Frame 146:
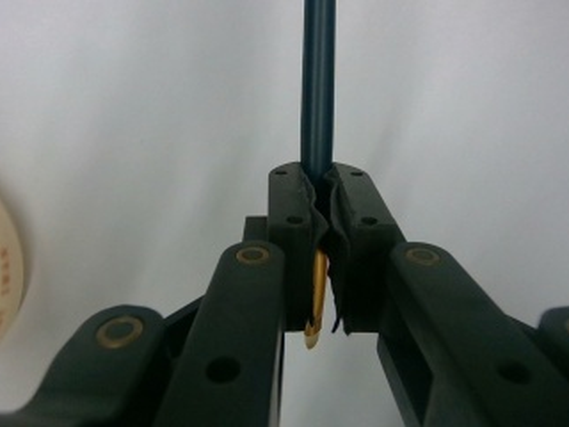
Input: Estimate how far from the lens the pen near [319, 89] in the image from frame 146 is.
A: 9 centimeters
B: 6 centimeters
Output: A
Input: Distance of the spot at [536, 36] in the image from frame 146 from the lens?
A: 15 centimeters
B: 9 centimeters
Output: A
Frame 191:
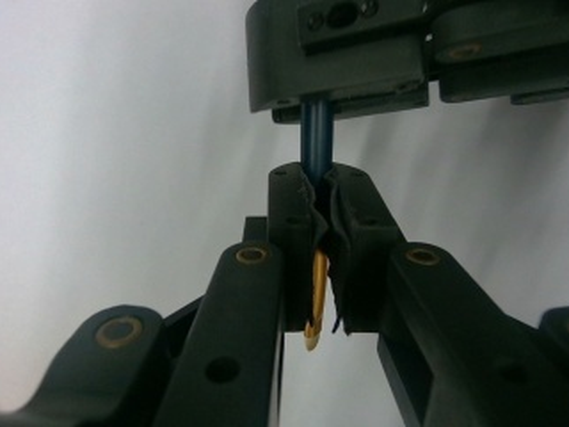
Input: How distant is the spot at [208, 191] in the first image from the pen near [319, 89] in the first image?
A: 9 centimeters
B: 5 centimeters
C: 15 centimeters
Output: A
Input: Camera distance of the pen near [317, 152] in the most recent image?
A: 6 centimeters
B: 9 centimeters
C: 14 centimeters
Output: B
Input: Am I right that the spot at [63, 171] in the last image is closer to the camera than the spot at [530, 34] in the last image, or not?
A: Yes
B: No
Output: B
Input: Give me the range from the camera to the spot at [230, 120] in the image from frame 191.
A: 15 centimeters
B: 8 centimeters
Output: A
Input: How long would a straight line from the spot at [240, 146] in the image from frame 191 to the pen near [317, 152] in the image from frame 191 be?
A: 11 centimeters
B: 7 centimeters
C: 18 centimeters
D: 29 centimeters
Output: B
